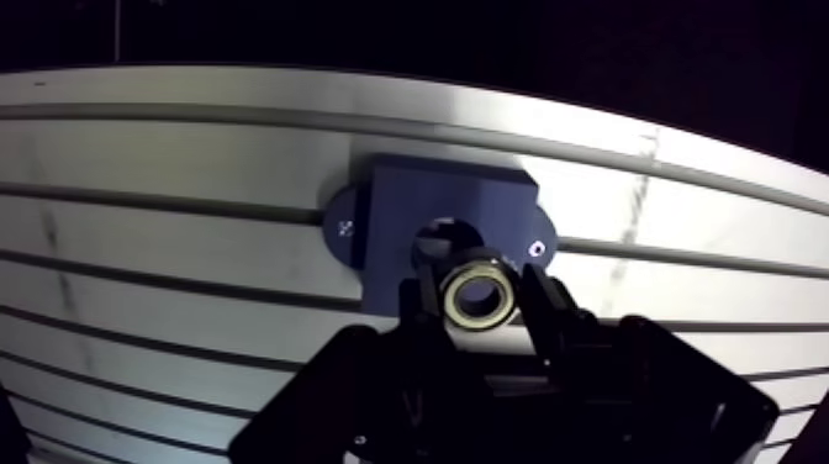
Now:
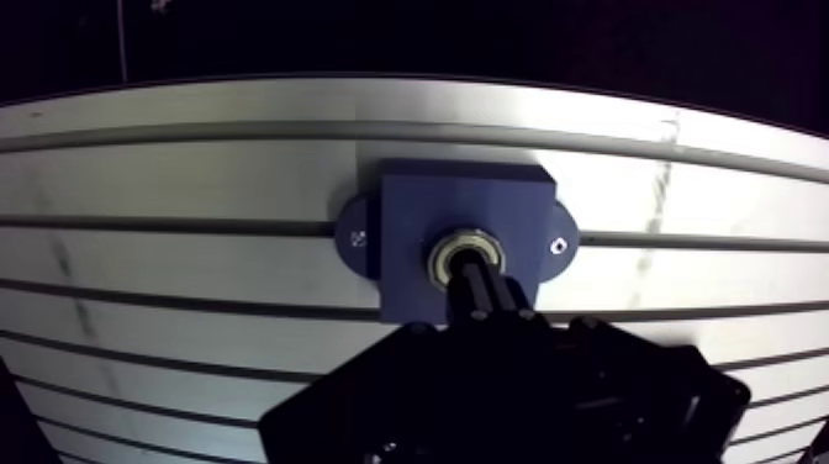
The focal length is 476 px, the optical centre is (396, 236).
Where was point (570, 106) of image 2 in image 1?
[557, 116]
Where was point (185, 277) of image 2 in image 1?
[172, 256]
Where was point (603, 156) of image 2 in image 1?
[585, 166]
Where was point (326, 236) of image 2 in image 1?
[314, 224]
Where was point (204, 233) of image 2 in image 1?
[195, 214]
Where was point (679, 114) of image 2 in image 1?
[658, 130]
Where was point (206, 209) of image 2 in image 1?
[199, 190]
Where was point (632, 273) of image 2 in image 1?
[605, 281]
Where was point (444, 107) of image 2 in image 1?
[439, 109]
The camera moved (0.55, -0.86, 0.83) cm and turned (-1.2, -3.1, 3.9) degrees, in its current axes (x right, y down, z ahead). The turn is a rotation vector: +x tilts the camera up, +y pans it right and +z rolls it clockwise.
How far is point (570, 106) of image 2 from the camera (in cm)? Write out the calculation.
Same point in image 1: (557, 116)
Lens distortion: too large to triangulate
Depth by eye ≈ 20.1 cm
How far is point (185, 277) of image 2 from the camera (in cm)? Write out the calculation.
Same point in image 1: (172, 256)
Lens distortion: too large to triangulate
Depth by eye ≈ 24.5 cm
